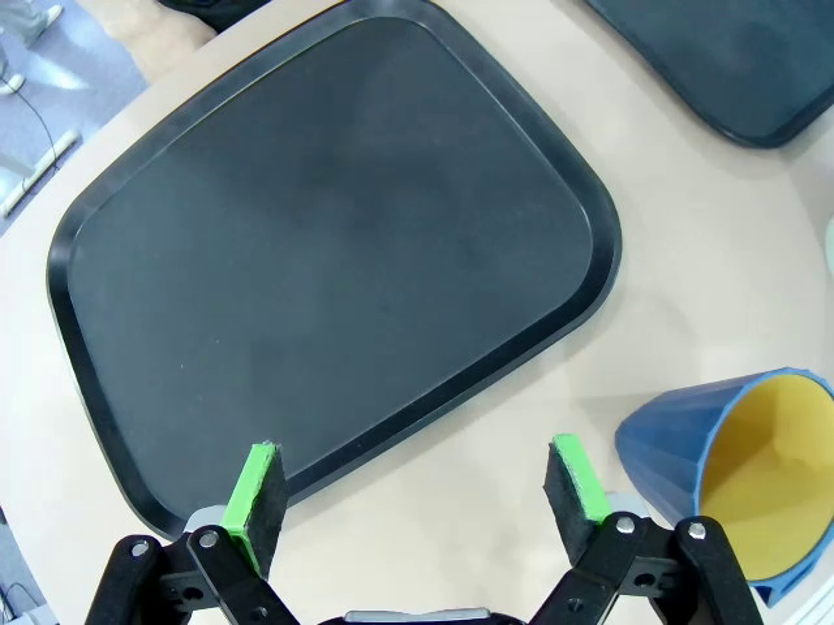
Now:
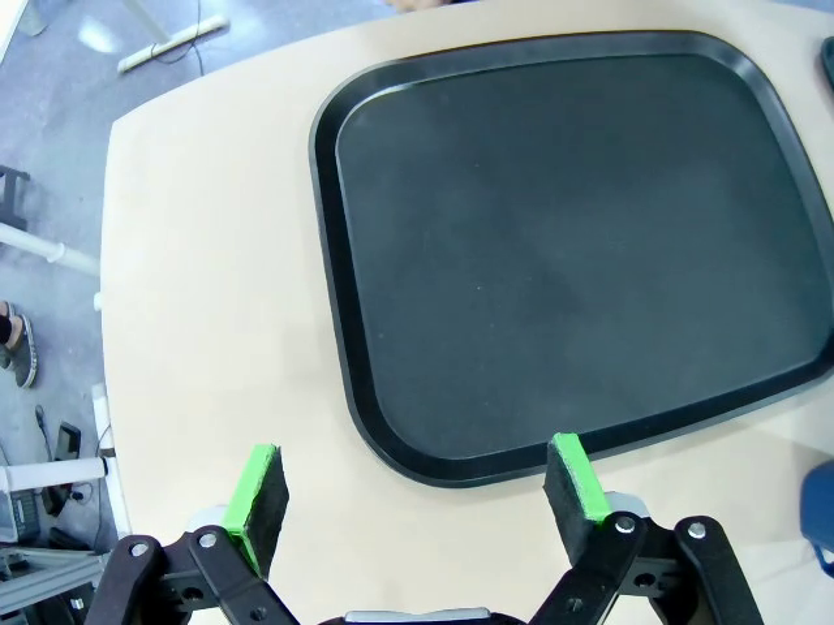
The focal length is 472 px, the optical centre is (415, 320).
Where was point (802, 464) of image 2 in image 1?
[605, 414]
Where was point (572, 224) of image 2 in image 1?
[245, 271]
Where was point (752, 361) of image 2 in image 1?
[479, 329]
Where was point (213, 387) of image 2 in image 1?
[63, 503]
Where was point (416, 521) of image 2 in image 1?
hidden
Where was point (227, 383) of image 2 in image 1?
[69, 497]
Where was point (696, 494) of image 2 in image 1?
[463, 488]
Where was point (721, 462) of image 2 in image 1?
[481, 448]
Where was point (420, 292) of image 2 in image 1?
[149, 383]
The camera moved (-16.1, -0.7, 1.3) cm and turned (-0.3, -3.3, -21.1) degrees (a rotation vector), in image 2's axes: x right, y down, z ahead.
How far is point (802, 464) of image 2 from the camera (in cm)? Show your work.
Match in image 1: (605, 414)
Lens distortion: too large to triangulate
Estimated depth ~ 22.4 cm
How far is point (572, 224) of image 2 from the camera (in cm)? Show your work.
Match in image 1: (245, 271)
Lens distortion: too large to triangulate
Estimated depth ~ 26.2 cm
